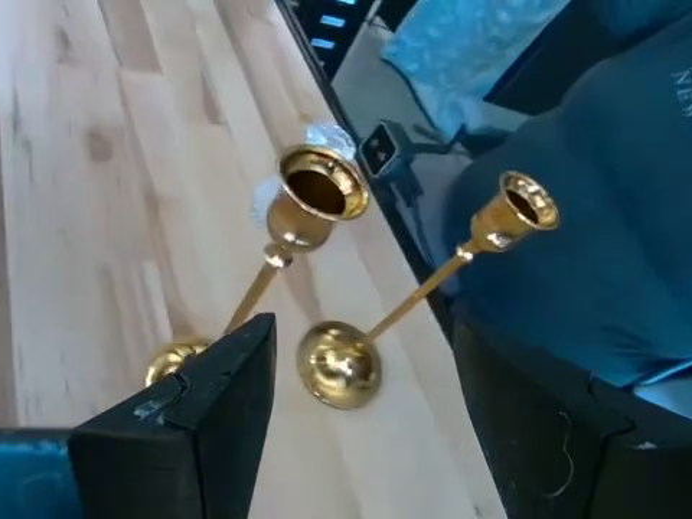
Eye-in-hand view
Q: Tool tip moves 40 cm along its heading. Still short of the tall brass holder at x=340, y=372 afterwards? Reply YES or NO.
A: NO
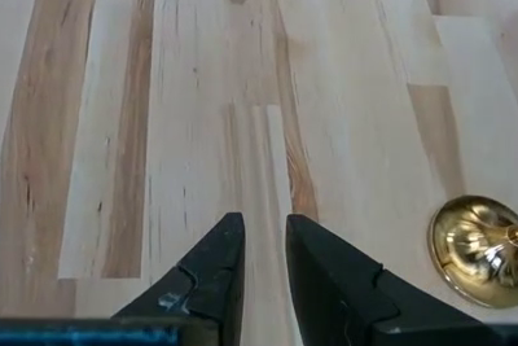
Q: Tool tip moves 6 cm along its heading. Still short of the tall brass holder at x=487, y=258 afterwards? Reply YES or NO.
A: YES
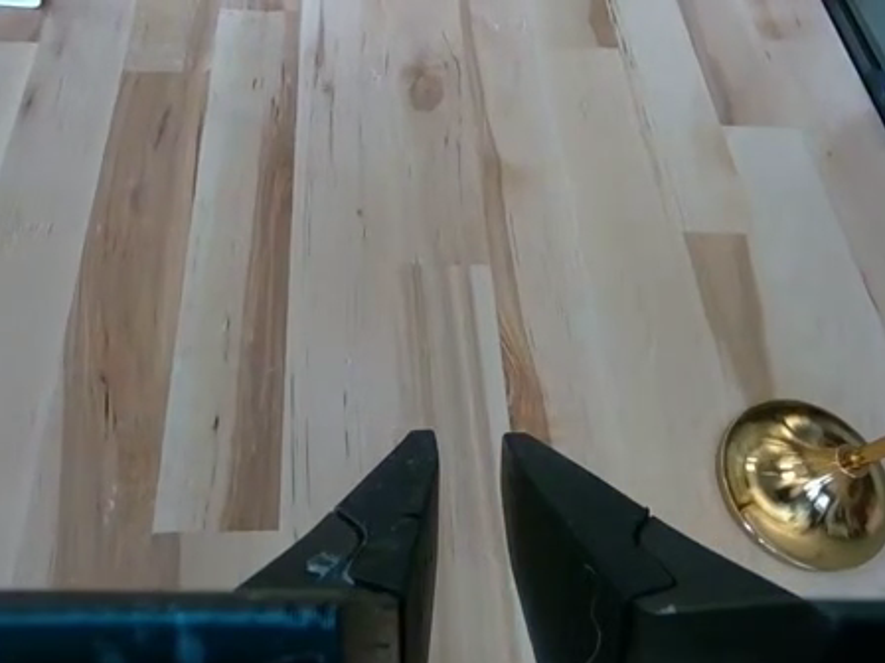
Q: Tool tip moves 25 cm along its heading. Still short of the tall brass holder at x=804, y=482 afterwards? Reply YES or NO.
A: NO
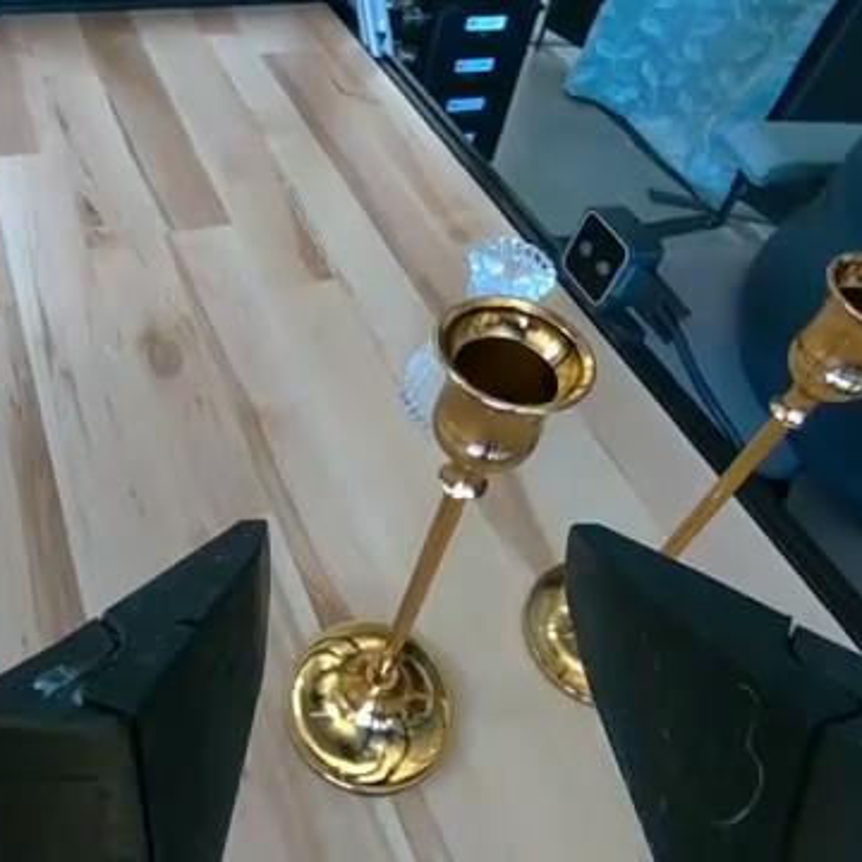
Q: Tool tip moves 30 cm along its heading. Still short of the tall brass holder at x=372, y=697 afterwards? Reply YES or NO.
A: NO
